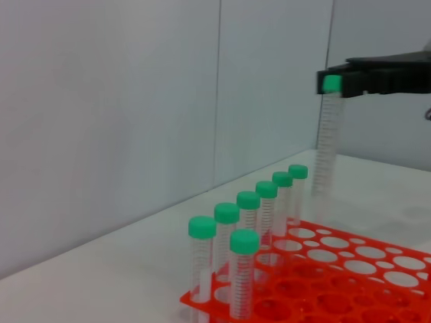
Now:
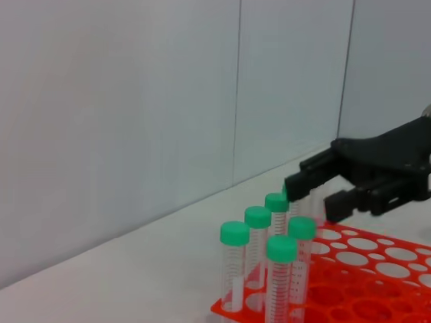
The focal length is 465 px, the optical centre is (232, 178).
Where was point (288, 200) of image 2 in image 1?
[259, 198]
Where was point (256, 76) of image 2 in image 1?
[238, 81]
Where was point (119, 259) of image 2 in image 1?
[97, 255]
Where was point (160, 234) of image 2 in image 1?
[139, 232]
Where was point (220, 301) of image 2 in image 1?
[189, 293]
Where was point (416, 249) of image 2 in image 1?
[385, 248]
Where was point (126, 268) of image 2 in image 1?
[104, 264]
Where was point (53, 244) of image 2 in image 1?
[33, 239]
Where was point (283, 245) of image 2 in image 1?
[247, 238]
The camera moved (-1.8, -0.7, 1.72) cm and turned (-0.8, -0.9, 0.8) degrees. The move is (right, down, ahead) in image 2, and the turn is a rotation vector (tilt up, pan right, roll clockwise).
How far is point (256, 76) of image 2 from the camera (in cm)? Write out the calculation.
Same point in image 1: (238, 81)
Lens distortion: small
Corrected for the turn = (238, 81) rotated by (0.8, 0.9, -0.8) degrees = (244, 74)
Disparity in x = 244 − 256 = -12 px
Pixels from centre = 244 − 232 = 12 px
Depth = (focal length × move right − pixels from centre × move ahead) ÷ disparity = (465 × (-1.8) − 12 × 1.72) ÷ (-12) = (-837 − 20.64) ÷ (-12) = -857.64 ÷ (-12) = 71.5 cm
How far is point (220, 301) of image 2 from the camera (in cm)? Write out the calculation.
Same point in image 1: (189, 293)
Lens distortion: small
Corrected for the turn = (189, 293) rotated by (0.8, 0.9, -0.8) degrees = (198, 287)
Disparity in x = 198 − 220 = -22 px
Pixels from centre = 198 − 232 = -34 px
Depth = (focal length × move right − pixels from centre × move ahead) ÷ disparity = (465 × (-1.8) − (-34) × 1.72) ÷ (-22) = (-837 − (-58.48)) ÷ (-22) = -778.52 ÷ (-22) = 35.4 cm
